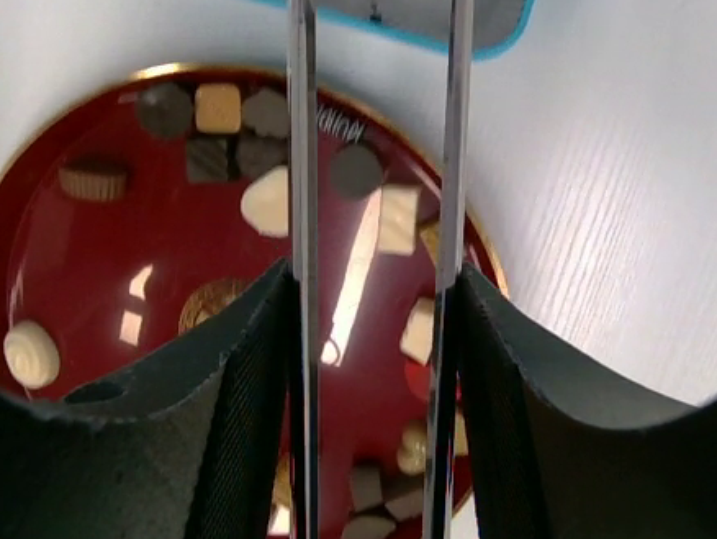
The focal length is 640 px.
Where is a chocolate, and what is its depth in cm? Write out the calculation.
Pixel: (162, 105)
Endpoints: (136, 112), (192, 112)
Size in pixels = 192 - 136 = 56 px
Actual size ≈ 2.8 cm
Distance = focal length * actual size / size in pixels = 640 * 2.8 / 56 = 32.0 cm
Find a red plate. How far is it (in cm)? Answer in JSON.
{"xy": [105, 274], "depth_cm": 35.8}
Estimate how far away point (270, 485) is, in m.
0.105
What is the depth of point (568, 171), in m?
0.328
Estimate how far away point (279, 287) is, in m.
0.122
